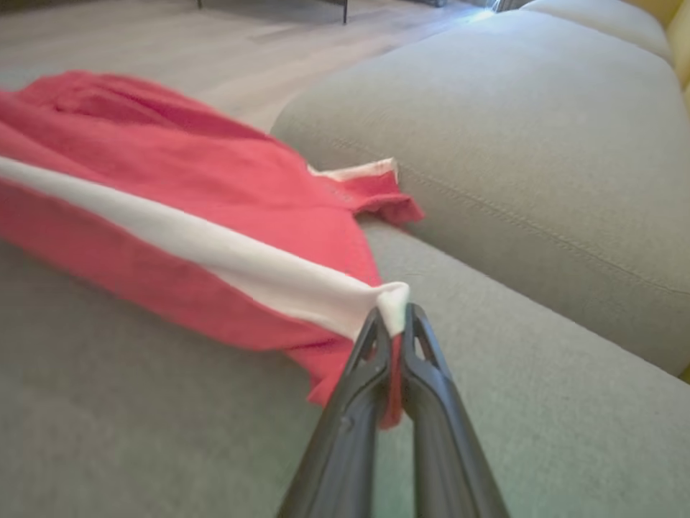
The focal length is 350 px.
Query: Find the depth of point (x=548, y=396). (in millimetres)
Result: 167
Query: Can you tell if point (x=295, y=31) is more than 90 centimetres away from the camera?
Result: yes
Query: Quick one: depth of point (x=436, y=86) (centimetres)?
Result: 51.8
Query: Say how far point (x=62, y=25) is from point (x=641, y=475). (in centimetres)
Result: 229.8
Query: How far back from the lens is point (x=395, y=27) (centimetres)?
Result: 231.7
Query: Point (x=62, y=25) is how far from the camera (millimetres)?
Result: 1662
